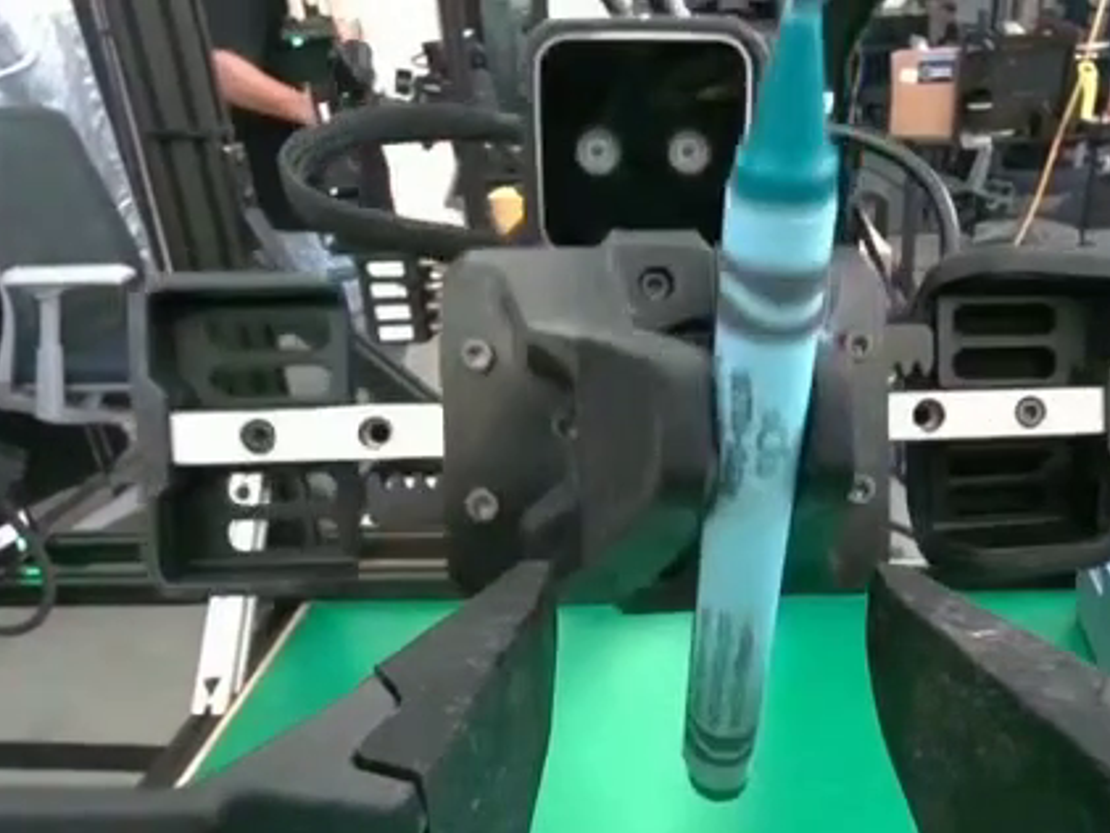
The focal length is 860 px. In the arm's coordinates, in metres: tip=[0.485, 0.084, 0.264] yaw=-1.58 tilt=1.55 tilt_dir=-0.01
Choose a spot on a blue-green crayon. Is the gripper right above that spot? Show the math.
Blue-green crayon: pixel (747, 446)
Spot straight below the gripper: below the picture
Offset right in the picture ≈ 0.000 m
Offset up in the picture ≈ -0.017 m (as if seen from straight overhead; perspective puts the point's pixel above the landing spot)
Picture right, in the arm's axes = (cos(yaw), sin(yaw)) = (cos(-1.58), sin(-1.58)) = (-0.009, -1.000)
Picture up, in the arm's axes = (-sin(yaw), cos(yaw)) = (1.000, -0.009)
Move = offset right × picture right + offset up × picture up = 0.000 × (-0.009, -1.000) + (-0.017) × (1.000, -0.009) = (-0.017, 0.000) m
Goal = tip + move = (0.485, 0.084) + (-0.017, 0.000) = (0.468, 0.084) m
Distance to move = √((-0.017)² + 0.000²) = 0.017 m
Lined up (within 0.02 m)? 0.017 < 0.02, so yes
